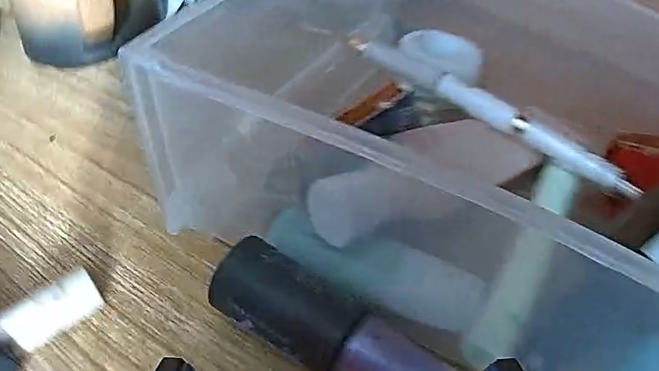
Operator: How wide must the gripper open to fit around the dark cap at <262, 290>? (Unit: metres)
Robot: 0.024 m
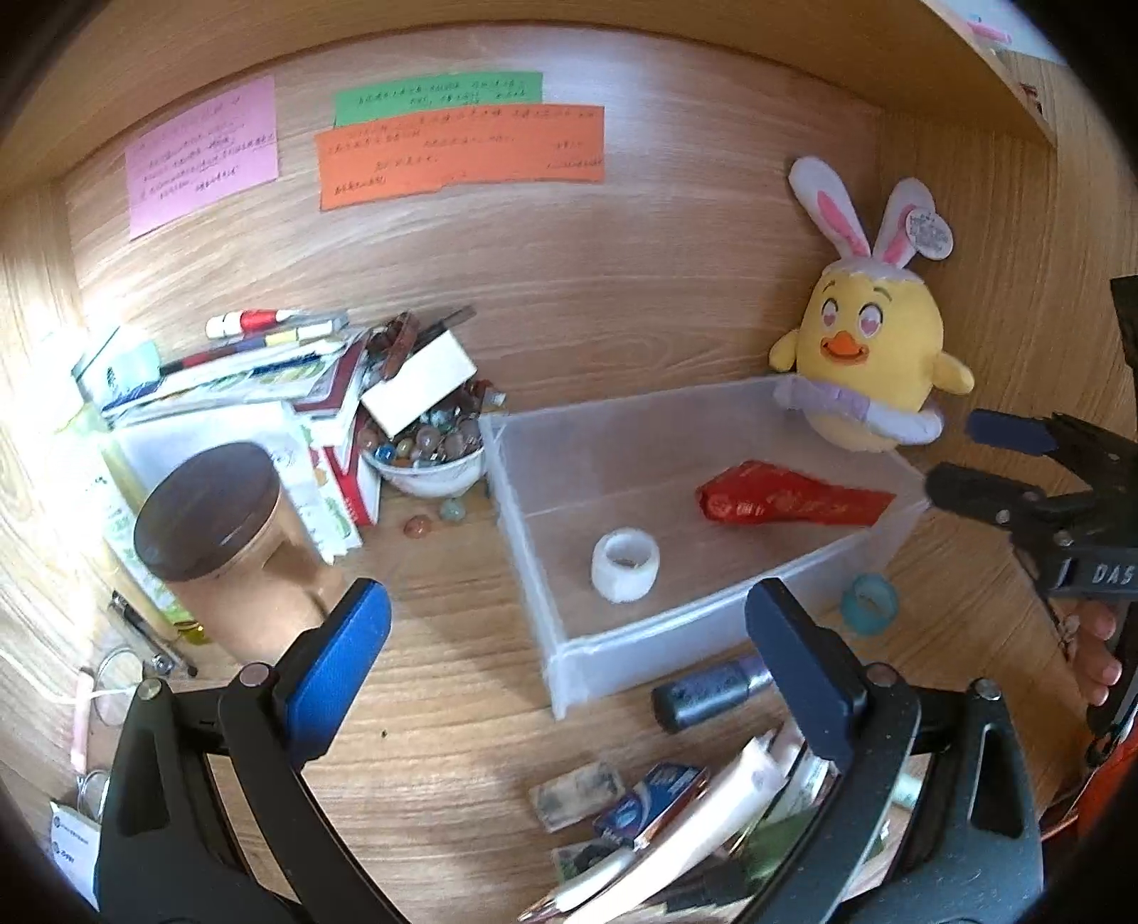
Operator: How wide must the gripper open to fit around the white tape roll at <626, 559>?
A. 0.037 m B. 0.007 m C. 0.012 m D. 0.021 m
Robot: A
